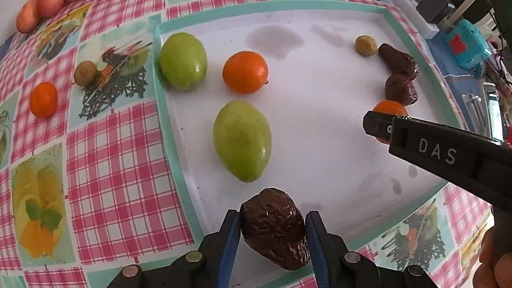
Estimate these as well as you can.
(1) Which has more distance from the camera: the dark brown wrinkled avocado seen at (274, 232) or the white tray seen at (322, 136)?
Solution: I think the white tray.
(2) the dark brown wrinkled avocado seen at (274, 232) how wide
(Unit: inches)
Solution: Around 1.3 inches across.
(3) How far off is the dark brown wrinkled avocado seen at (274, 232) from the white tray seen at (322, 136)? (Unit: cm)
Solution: Roughly 9.8 centimetres in a straight line.
